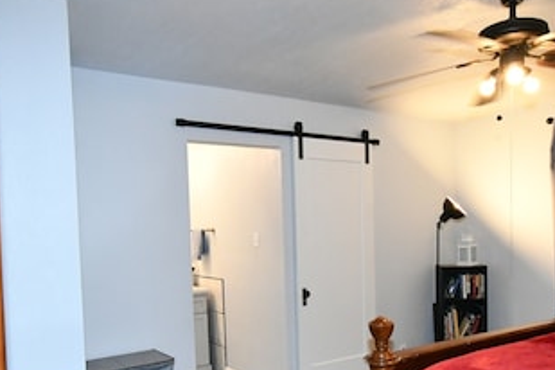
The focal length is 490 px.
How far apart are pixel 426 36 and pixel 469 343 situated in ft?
5.54

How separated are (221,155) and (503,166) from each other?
2.62 meters

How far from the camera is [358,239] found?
428 cm

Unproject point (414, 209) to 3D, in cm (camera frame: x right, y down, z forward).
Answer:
(132, 26, 471)

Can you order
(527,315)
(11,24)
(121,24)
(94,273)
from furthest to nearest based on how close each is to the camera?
(527,315) > (94,273) > (121,24) > (11,24)

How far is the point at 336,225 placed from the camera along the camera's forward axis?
4161mm

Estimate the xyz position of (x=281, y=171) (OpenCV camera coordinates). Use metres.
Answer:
(0.03, -0.08, 4.00)

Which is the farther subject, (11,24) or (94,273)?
(94,273)

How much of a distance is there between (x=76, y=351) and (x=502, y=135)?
13.4ft

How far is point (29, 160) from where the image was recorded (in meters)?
2.10

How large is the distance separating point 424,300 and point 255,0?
342 cm

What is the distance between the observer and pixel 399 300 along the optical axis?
4.54 meters

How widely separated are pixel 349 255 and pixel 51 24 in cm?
284

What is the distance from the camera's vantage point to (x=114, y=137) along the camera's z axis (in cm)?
328

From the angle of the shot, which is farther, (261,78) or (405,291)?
(405,291)

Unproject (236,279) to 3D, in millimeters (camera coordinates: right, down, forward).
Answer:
(-381, 898, 4513)

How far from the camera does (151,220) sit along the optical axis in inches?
132

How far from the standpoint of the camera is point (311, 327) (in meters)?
3.93

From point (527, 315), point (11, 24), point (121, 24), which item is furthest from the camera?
point (527, 315)

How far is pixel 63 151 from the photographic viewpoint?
2.17m

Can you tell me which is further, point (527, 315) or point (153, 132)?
point (527, 315)

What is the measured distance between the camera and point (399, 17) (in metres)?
2.59

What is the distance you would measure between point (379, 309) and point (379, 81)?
2.03 meters
